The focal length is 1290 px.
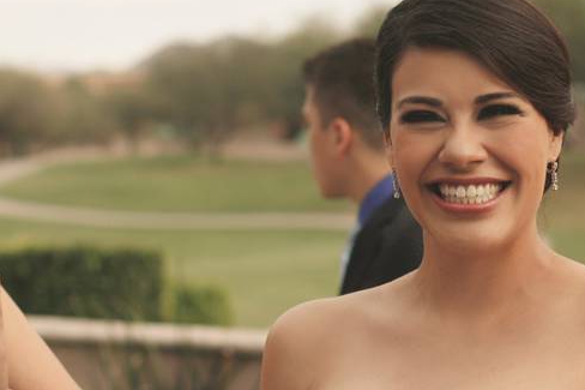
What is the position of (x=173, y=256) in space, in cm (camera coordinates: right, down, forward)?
(-298, 153, 3201)

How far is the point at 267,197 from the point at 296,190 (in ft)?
6.41

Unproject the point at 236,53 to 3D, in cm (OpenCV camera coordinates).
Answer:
(-273, -692, 6296)

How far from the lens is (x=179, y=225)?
133ft

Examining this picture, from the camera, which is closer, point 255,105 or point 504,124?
point 504,124

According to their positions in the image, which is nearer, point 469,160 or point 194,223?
point 469,160

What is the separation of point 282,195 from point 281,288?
2325 centimetres

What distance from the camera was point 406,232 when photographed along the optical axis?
184 inches

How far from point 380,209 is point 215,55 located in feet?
194

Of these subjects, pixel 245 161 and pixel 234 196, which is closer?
pixel 234 196

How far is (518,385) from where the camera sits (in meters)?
2.90

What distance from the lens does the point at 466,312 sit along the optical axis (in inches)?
121

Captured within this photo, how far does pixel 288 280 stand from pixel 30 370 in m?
22.3

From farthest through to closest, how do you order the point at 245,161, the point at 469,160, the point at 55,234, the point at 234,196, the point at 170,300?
the point at 245,161 → the point at 234,196 → the point at 55,234 → the point at 170,300 → the point at 469,160

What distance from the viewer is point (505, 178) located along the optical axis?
9.66 ft

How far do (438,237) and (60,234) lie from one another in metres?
35.1

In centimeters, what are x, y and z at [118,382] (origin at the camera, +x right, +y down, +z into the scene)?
(-107, 115, 785)

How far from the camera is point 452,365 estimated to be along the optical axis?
3009mm

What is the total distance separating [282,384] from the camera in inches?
125

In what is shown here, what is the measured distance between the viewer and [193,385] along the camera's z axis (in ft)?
23.8

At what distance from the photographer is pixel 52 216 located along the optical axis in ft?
143

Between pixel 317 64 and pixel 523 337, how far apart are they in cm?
301

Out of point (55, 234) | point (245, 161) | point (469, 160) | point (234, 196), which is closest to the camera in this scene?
point (469, 160)
